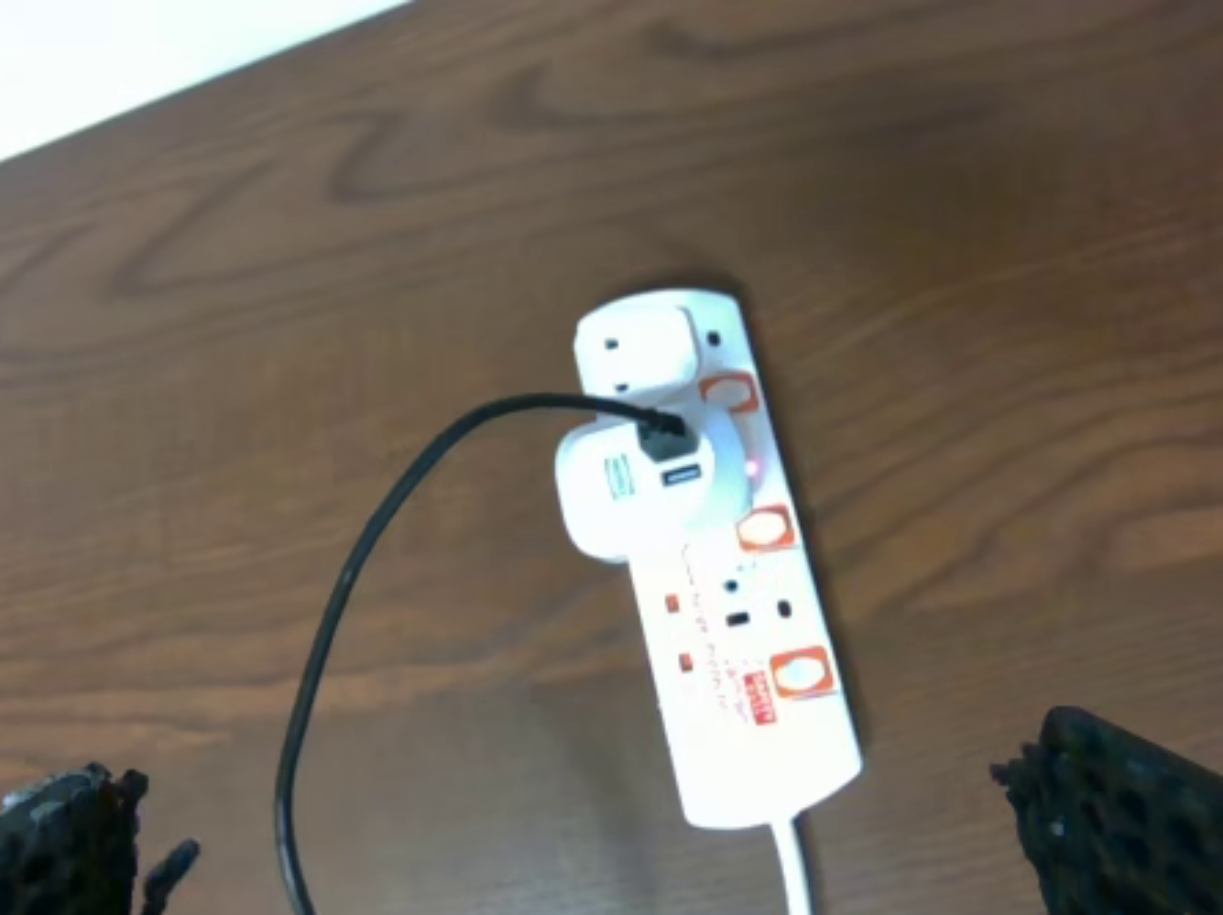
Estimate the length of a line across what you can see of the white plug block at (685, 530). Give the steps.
Physical size ≈ 20.7 cm
Edge pixels: (621, 299), (768, 823)
Apparent size = √((768 - 621)² + (823 - 299)²) = 544 px
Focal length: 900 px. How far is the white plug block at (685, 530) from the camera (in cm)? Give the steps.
Distance = focal length × physical size / apparent size = 900 × 20.7 / 544 = 34.2 cm
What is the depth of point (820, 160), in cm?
38.5
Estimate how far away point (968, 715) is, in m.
0.328
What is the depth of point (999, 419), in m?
0.346
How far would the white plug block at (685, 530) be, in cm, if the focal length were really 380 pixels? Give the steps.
Distance = focal length × physical size / apparent size = 380 × 20.7 / 544 = 14.5 cm
